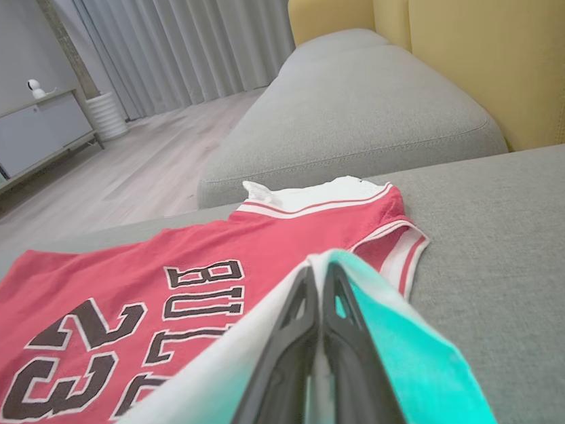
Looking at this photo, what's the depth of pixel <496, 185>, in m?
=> It's 0.279 m away.
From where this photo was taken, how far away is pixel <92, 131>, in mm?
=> I'd estimate 3066 mm.
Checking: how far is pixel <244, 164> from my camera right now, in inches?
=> It's about 24.6 in away.
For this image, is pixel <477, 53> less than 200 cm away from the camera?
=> Yes.
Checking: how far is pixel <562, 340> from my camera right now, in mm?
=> That's 142 mm.
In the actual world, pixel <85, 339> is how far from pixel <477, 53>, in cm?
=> The distance is about 79.2 cm.
